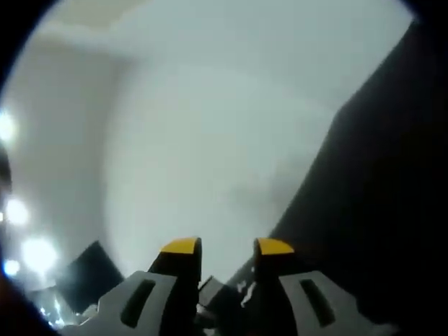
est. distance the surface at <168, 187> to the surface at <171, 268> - 0.830 m
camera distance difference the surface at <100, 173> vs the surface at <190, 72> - 0.502 m
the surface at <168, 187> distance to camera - 0.840 m
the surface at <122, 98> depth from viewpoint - 1.019 m
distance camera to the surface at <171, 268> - 0.067 m
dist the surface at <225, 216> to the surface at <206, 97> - 0.582 m
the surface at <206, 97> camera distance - 0.682 m
